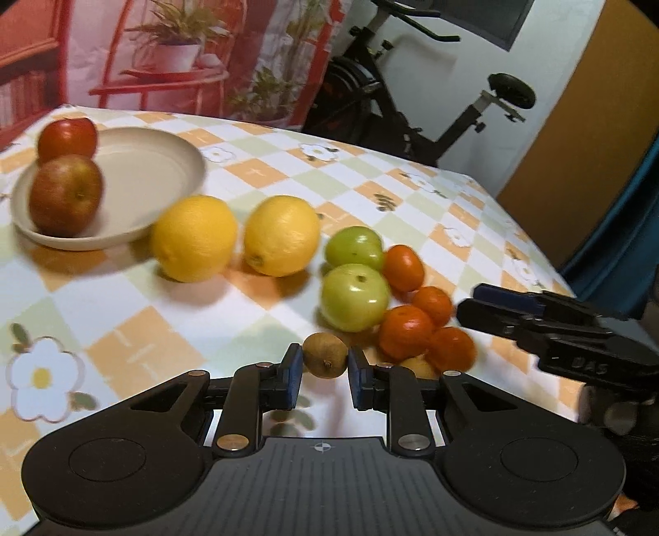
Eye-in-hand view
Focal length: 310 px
Could you estimate how much farther point (176, 100) is from the camera than point (103, 392) in centimeters? Answer: About 58.3 centimeters.
i need the depth for point (294, 262)
I need it in centimeters. Answer: About 20.5 centimeters.
Less than 91 centimeters from the camera: is that where point (514, 150) is? Answer: No.
camera to point (183, 224) distance pls
I need it in centimeters. Answer: About 16.7 centimeters.
Looking at this photo, what's the depth of point (407, 188) in centimeters? Answer: About 43.7 centimeters.
What's the straight distance from point (407, 188) over to point (103, 392) in centimeters? Answer: About 44.0 centimeters.
